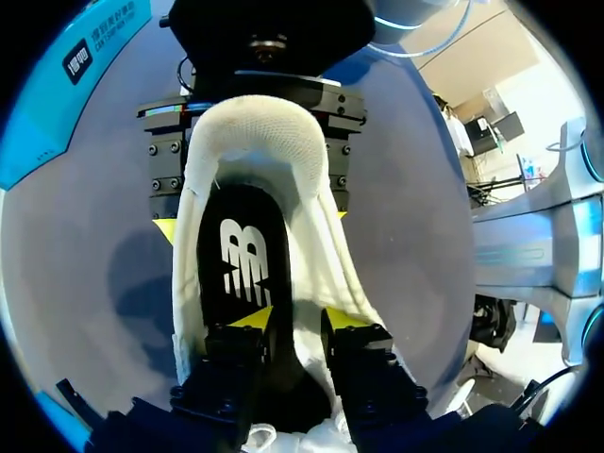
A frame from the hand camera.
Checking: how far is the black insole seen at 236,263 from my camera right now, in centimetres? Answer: 11.3 cm
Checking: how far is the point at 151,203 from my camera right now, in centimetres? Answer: 8.8 cm
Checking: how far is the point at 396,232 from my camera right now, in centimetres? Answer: 20.6 cm
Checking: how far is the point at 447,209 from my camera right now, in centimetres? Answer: 24.9 cm
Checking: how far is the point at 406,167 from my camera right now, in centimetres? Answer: 22.5 cm
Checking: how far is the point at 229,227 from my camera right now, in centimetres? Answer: 10.9 cm
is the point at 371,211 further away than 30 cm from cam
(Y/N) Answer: N
